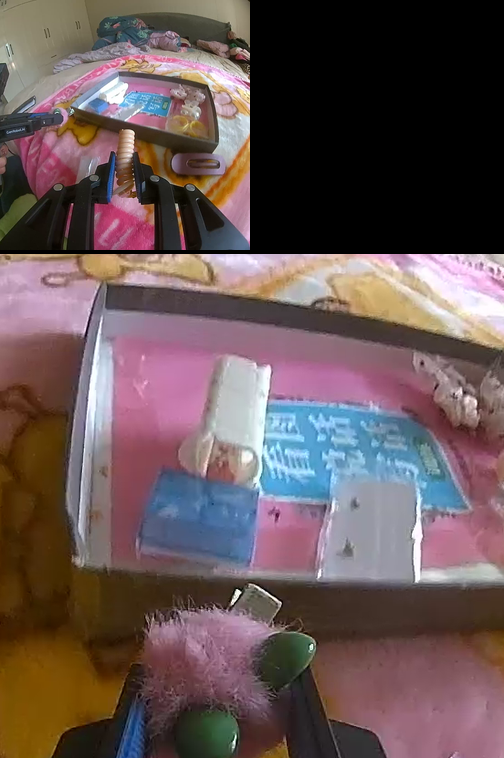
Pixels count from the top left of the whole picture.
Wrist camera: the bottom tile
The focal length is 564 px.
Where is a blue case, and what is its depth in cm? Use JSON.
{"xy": [200, 519], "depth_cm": 20.5}
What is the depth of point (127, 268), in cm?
42.5
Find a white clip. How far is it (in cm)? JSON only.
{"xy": [232, 415], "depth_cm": 22.8}
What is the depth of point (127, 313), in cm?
32.6
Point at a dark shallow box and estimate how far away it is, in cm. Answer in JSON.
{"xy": [401, 606], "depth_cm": 19.7}
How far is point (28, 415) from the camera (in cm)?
26.3
